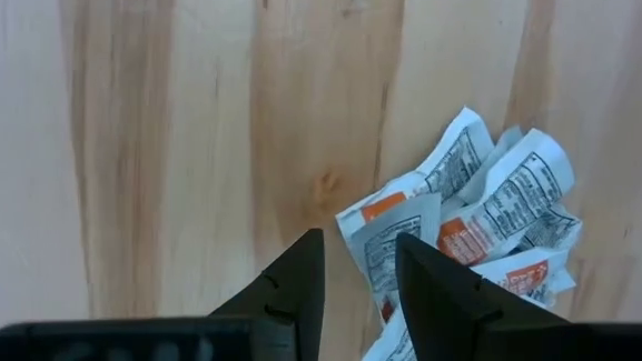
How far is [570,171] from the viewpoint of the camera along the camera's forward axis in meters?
0.112

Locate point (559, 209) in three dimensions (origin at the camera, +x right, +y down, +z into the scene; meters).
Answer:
(0.083, 0.010, 0.122)

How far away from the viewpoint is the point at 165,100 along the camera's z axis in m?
0.106

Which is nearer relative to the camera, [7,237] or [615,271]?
[7,237]

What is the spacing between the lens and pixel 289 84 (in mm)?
115

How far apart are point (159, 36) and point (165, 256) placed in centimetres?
6.6

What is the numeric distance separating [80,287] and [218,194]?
5.0 centimetres

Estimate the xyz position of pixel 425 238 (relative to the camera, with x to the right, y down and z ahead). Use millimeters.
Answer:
(34, 19, 115)

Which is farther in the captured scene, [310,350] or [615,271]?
[615,271]

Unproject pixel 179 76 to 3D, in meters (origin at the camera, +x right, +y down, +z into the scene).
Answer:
(-0.041, -0.030, 0.105)

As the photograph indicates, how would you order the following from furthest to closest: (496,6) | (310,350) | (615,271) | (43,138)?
(615,271)
(496,6)
(43,138)
(310,350)

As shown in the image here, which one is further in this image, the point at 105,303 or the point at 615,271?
the point at 615,271

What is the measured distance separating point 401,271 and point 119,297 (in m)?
0.089

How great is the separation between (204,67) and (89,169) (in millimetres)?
44

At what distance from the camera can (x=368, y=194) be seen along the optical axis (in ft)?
0.411

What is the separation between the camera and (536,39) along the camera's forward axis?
0.125 meters

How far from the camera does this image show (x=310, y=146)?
121 millimetres

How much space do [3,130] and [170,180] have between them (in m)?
0.042

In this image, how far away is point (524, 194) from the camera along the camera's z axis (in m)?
0.112

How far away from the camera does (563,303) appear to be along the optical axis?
159mm

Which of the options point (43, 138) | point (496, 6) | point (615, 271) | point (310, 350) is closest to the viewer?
point (310, 350)

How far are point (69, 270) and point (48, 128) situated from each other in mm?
43

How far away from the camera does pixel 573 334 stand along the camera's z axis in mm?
39
